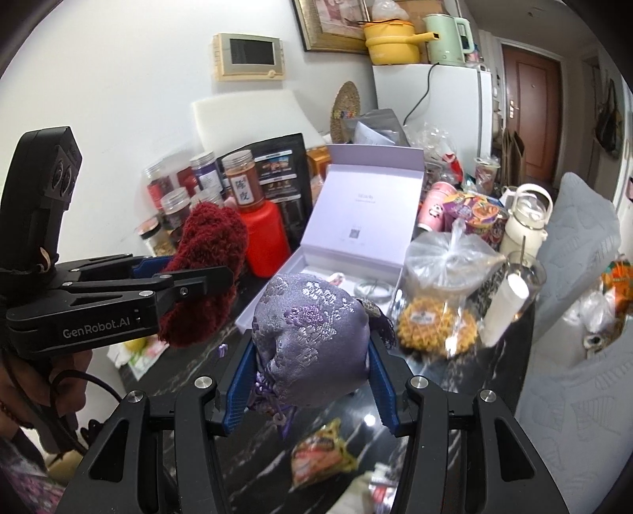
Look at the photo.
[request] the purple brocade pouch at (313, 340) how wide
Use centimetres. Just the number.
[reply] 5.0
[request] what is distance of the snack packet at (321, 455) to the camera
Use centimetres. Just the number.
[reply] 22.6
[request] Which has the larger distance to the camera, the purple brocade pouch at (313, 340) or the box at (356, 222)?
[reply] box
